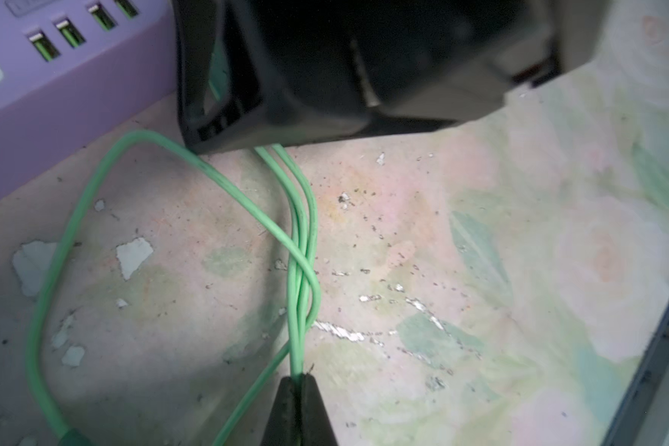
The end effector points straight at the purple power strip after shifting 9.3 cm left and 8.0 cm up.
Only counting the approach direction, the purple power strip is forward of the fingertip plane by 3.0 cm.
